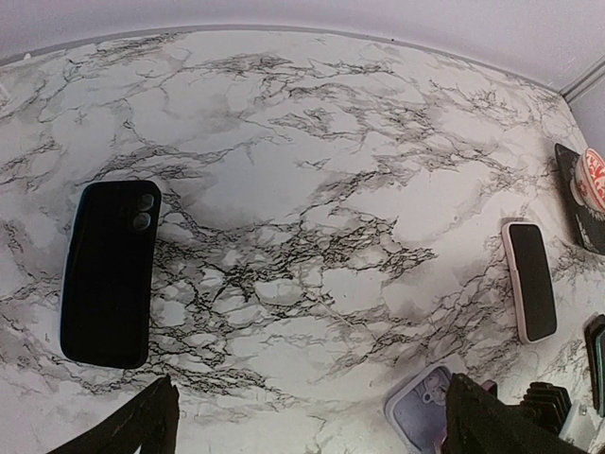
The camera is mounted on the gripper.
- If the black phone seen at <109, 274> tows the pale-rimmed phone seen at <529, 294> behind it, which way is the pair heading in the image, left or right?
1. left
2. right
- 1
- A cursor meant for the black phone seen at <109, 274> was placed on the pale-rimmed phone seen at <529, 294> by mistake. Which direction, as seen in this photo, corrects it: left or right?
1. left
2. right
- 1
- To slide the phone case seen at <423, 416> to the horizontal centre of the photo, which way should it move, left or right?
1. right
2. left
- 2
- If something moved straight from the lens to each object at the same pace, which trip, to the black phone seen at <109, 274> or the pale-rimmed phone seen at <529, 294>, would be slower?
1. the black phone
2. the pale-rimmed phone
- 2
